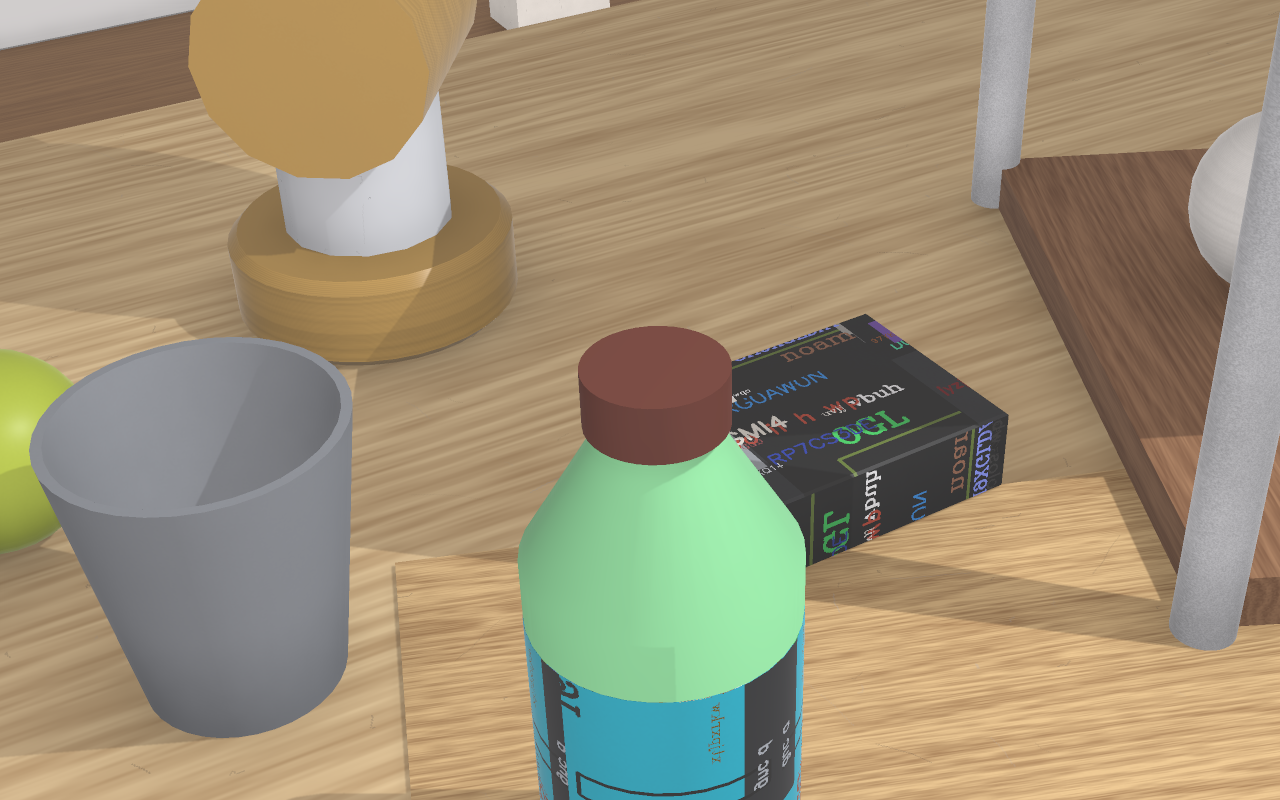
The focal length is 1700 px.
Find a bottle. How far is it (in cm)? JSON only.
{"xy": [663, 592], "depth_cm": 33.1}
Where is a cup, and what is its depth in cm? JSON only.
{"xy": [224, 571], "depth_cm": 42.1}
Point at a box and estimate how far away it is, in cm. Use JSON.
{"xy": [862, 433], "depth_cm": 52.0}
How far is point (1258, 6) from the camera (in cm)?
87.6
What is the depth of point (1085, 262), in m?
0.624
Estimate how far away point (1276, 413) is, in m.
0.433
